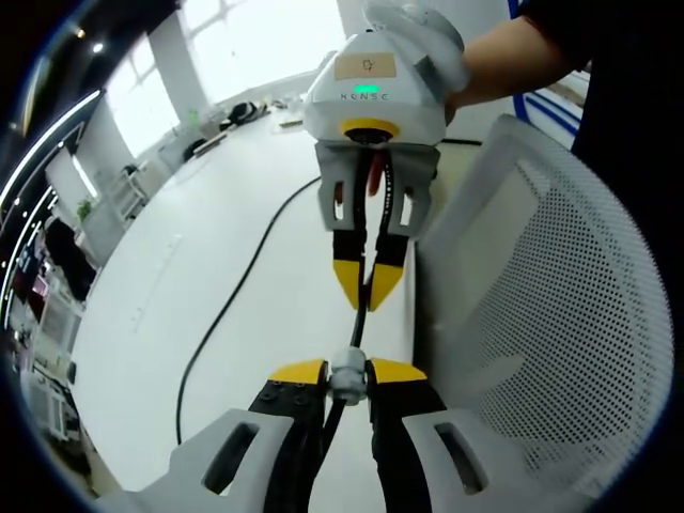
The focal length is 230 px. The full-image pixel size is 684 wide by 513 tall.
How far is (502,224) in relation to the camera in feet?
0.602

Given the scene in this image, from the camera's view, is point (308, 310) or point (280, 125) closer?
point (308, 310)

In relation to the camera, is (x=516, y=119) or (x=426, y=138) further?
(x=516, y=119)

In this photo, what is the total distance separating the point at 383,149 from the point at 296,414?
0.153 meters

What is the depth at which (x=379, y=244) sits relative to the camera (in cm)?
15.5

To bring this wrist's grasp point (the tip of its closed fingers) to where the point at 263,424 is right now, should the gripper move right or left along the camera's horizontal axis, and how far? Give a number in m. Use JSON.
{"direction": "left", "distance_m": 0.028}

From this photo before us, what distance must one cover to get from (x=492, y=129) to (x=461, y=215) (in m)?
0.109

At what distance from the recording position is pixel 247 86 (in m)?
1.681

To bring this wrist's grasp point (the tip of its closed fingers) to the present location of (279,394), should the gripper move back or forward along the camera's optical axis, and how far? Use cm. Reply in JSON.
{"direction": "back", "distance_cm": 4.5}

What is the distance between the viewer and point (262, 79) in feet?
5.375

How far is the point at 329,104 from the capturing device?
7.6cm

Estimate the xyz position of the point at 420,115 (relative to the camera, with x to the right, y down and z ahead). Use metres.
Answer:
(0.030, -0.058, 0.075)

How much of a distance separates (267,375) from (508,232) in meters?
0.325

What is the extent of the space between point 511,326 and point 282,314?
0.285 m

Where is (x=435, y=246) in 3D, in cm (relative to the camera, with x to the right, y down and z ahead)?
(12.3, -1.7, 29.4)

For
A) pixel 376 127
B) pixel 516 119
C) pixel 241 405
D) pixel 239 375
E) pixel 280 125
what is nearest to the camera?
pixel 376 127

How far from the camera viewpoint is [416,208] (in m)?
0.143

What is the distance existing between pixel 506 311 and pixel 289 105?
1.423 m

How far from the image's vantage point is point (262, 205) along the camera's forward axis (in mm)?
488

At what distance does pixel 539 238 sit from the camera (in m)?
0.141

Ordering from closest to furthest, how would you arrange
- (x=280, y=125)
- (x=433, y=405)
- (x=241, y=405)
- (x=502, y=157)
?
(x=433, y=405), (x=502, y=157), (x=241, y=405), (x=280, y=125)

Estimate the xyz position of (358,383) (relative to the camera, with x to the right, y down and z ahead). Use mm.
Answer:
(7, 64, 104)

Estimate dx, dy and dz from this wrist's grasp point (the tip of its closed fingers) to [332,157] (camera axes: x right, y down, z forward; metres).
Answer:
(-0.012, -0.127, 0.027)

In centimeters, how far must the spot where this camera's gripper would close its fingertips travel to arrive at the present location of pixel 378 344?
15.7

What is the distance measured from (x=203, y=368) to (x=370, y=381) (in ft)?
1.017

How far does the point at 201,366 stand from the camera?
0.271 metres

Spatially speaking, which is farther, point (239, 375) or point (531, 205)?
point (239, 375)
